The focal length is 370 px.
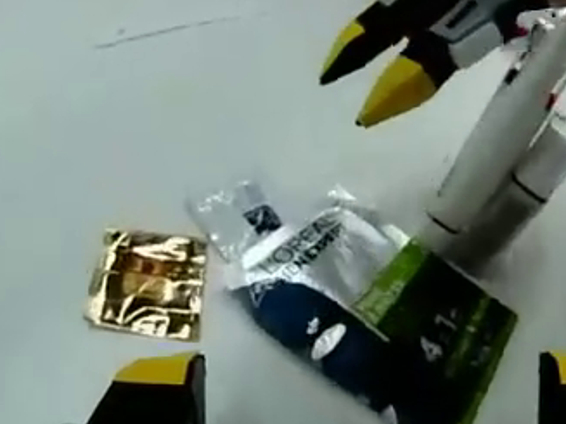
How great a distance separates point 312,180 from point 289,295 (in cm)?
10.2

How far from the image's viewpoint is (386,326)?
0.193 meters

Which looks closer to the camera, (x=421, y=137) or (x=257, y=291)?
(x=257, y=291)

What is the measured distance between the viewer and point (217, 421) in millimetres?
150

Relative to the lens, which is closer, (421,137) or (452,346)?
(452,346)

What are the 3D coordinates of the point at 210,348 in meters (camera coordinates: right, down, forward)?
(-0.039, 0.068, 0.174)

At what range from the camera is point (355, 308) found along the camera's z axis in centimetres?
19.9

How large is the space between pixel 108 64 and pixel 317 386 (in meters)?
0.346

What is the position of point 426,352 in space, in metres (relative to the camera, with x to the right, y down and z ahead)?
(0.077, 0.081, 0.185)

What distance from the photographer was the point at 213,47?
38.9 cm

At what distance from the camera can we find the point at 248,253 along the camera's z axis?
216 mm

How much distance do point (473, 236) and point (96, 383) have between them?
9.23 inches

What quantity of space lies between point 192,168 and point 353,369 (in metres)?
0.169

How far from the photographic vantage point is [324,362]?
17.5cm

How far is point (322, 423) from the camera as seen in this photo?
0.156 meters

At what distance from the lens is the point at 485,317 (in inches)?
8.07

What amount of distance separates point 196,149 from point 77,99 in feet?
0.444

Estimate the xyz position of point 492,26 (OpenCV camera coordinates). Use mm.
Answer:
(115, -107, 165)

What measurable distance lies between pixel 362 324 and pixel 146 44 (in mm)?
367

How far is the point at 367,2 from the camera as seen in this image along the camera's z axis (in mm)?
708

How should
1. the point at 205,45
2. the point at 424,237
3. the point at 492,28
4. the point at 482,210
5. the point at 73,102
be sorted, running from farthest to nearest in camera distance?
the point at 205,45, the point at 73,102, the point at 424,237, the point at 482,210, the point at 492,28

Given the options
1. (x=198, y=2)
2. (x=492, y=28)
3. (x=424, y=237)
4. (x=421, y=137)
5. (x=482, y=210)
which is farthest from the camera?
(x=198, y=2)

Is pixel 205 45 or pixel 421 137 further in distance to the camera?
pixel 205 45
